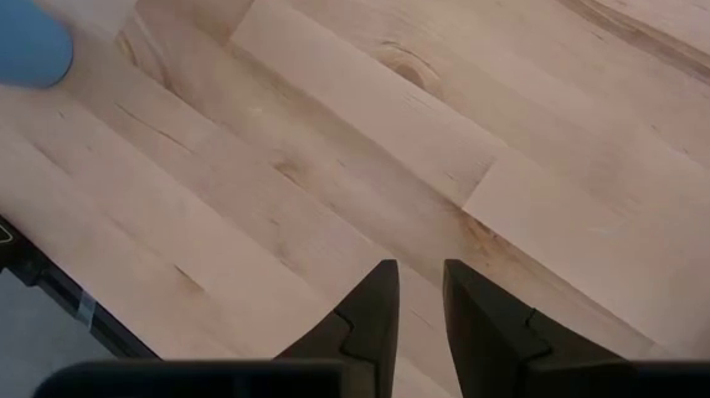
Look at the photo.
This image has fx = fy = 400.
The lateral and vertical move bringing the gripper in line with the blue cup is 10 inches left and 2 inches up.
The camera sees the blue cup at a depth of 10 inches.
